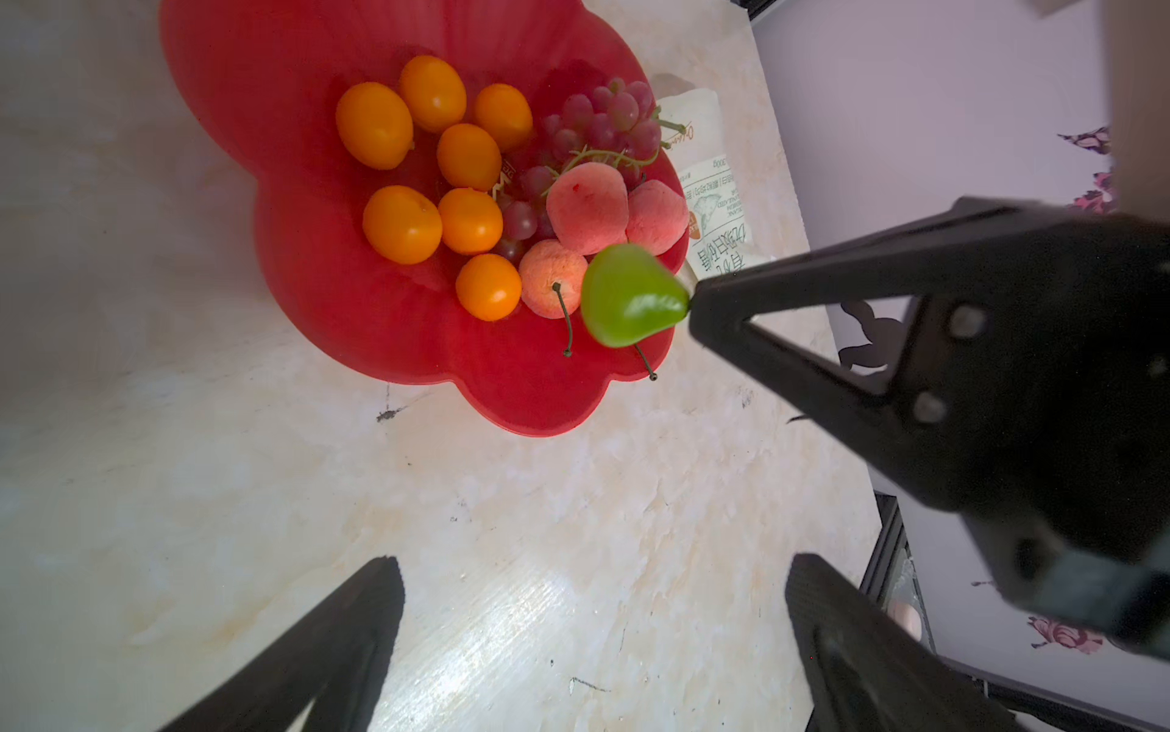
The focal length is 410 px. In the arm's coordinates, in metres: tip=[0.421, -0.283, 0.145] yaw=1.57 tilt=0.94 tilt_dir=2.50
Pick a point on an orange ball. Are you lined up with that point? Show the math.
Orange ball: pixel (489, 278)
Going straight down, the gripper lands at: (409, 521)
Offset right in the picture ≈ 0.018 m
Offset up in the picture ≈ 0.108 m
Picture right, in the arm's axes = (cos(yaw), sin(yaw)) = (cos(1.57), sin(1.57)) = (0.001, 1.000)
Picture up, in the arm's axes = (-sin(yaw), cos(yaw)) = (-1.000, 0.001)
Move = offset right × picture right + offset up × picture up = 0.018 × (0.001, 1.000) + 0.108 × (-1.000, 0.001) = (-0.108, 0.018) m
Goal = tip + move = (0.421, -0.283) + (-0.108, 0.018) = (0.313, -0.265) m
Length of the move = √((-0.108)² + 0.018²) = 0.109 m
Lined up (within 0.02 m)? 0.109 ≥ 0.02, so no
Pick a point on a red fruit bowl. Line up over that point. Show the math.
Red fruit bowl: pixel (265, 62)
Going straight down, the gripper lands at: (409, 521)
Offset right in the picture ≈ -0.078 m
Offset up in the picture ≈ 0.159 m
Picture right, in the arm's axes = (cos(yaw), sin(yaw)) = (cos(1.57), sin(1.57)) = (0.001, 1.000)
Picture up, in the arm's axes = (-sin(yaw), cos(yaw)) = (-1.000, 0.001)
Move = offset right × picture right + offset up × picture up = -0.078 × (0.001, 1.000) + 0.159 × (-1.000, 0.001) = (-0.159, -0.078) m
Goal = tip + move = (0.421, -0.283) + (-0.159, -0.078) = (0.262, -0.361) m
Length of the move = √((-0.159)² + (-0.078)²) = 0.177 m
Lined up already (within 0.02 m)? 0.177 ≥ 0.02, so no
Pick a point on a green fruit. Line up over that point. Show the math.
Green fruit: pixel (635, 301)
Going straight down, the gripper lands at: (409, 521)
Offset right in the picture ≈ 0.020 m
Offset up in the picture ≈ 0.069 m
Picture right, in the arm's axes = (cos(yaw), sin(yaw)) = (cos(1.57), sin(1.57)) = (0.001, 1.000)
Picture up, in the arm's axes = (-sin(yaw), cos(yaw)) = (-1.000, 0.001)
Move = offset right × picture right + offset up × picture up = 0.020 × (0.001, 1.000) + 0.069 × (-1.000, 0.001) = (-0.069, 0.020) m
Goal = tip + move = (0.421, -0.283) + (-0.069, 0.020) = (0.352, -0.263) m
Length of the move = √((-0.069)² + 0.020²) = 0.072 m
Lined up already (within 0.02 m)? 0.072 ≥ 0.02, so no
